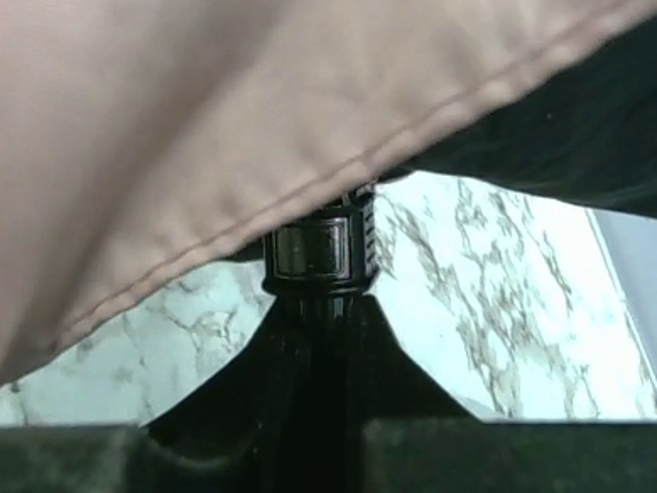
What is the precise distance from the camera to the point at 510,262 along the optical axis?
0.755 meters

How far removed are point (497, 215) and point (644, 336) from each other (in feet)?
0.747

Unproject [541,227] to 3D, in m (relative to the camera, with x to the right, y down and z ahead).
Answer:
(0.257, -0.024, 0.790)

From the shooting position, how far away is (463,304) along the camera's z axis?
2.343 feet

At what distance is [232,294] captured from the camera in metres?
0.641

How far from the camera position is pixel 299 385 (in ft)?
0.315

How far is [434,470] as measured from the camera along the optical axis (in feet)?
0.107

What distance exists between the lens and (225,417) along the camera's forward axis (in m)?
0.080

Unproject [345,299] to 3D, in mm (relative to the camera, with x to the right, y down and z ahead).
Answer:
(3, 9, 111)

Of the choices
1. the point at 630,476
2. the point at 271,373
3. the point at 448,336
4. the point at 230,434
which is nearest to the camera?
the point at 630,476

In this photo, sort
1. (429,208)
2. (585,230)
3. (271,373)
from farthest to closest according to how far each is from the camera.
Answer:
1. (585,230)
2. (429,208)
3. (271,373)

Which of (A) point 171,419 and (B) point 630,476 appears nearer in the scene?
(B) point 630,476

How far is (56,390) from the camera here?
565mm

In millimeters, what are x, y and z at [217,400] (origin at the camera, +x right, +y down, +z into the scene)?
(-14, 20, 86)

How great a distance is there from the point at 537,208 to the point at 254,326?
384 mm

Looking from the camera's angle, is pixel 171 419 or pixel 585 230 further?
pixel 585 230

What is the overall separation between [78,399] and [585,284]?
0.560m

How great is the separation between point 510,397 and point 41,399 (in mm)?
447

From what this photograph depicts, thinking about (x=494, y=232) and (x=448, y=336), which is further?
(x=494, y=232)

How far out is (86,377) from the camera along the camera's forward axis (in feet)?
1.887

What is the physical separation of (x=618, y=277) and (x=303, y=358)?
0.782 meters

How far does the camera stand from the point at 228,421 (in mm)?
79

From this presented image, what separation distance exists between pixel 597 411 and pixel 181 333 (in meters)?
0.449
